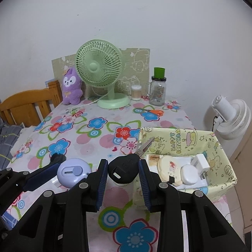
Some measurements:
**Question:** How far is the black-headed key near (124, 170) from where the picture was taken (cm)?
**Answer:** 11.2 cm

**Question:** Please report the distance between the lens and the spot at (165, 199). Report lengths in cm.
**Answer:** 6.3 cm

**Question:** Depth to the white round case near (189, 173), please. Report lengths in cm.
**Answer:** 23.4 cm

